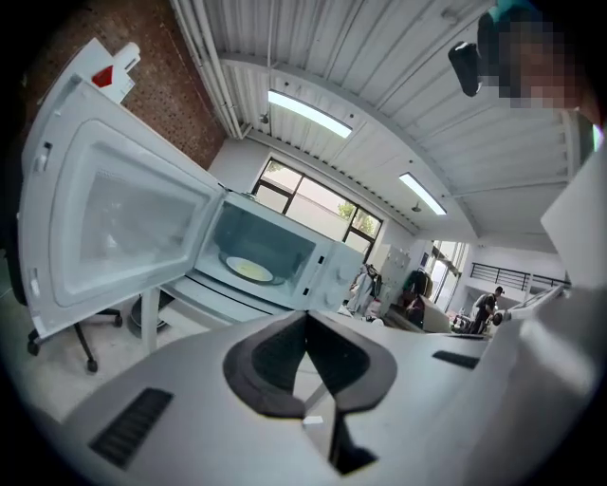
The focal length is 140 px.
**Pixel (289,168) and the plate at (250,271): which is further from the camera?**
Pixel (289,168)

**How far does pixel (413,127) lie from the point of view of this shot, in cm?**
About 120.7 centimeters

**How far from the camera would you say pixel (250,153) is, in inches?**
About 101.9 inches

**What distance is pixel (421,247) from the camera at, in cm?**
About 361.5 centimeters

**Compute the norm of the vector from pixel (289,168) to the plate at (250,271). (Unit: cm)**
About 299.7 centimeters

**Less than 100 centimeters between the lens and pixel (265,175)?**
No

